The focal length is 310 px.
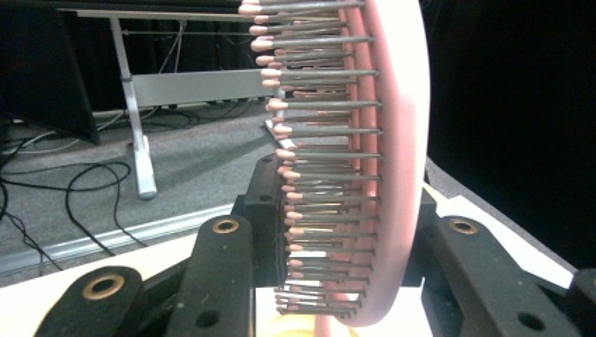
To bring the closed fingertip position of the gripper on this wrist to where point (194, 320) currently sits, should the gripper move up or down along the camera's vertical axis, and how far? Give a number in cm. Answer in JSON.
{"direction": "down", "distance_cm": 1.7}

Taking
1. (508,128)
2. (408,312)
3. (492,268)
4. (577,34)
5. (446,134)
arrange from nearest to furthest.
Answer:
(492,268) → (408,312) → (577,34) → (508,128) → (446,134)

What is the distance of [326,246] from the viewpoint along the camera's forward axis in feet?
0.27

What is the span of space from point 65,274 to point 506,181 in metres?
1.32

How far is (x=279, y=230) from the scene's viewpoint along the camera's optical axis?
0.279 ft

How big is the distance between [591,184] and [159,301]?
1230 millimetres

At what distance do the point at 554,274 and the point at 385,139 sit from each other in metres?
0.45

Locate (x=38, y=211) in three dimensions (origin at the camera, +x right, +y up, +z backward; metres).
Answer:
(-0.996, -0.163, -1.163)

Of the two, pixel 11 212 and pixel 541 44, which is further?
pixel 11 212

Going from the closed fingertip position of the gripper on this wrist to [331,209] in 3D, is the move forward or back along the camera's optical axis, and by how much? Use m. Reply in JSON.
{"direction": "back", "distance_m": 0.033}

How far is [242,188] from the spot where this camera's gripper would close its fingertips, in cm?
132.5

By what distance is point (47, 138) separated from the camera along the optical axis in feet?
5.05

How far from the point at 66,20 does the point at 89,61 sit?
444 mm

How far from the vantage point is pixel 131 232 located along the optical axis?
113.7 cm

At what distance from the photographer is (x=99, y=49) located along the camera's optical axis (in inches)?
60.62

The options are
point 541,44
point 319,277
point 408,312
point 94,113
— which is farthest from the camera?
point 94,113

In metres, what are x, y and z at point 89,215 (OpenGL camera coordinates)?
(-0.809, -0.181, -1.174)

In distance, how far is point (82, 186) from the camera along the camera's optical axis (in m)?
1.30

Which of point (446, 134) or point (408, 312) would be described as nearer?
point (408, 312)

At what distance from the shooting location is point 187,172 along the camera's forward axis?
146.3 cm

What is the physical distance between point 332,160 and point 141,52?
5.748ft

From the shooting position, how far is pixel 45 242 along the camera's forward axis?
1.06 m

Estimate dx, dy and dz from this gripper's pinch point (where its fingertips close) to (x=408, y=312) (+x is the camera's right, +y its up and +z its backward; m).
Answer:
(0.103, -0.140, -0.197)

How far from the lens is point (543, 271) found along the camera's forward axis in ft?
1.23

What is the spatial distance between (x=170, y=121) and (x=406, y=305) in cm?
179.5

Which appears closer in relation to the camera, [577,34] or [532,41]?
[577,34]

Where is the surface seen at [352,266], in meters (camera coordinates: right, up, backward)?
(0.014, -0.026, -0.080)
